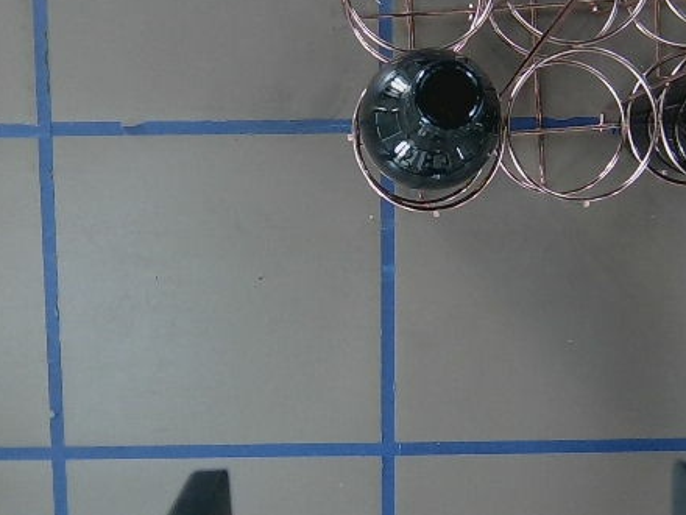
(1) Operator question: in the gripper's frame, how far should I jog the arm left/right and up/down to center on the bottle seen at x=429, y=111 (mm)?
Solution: Right: 1 mm, up: 86 mm.
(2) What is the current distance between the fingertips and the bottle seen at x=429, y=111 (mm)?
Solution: 141 mm.
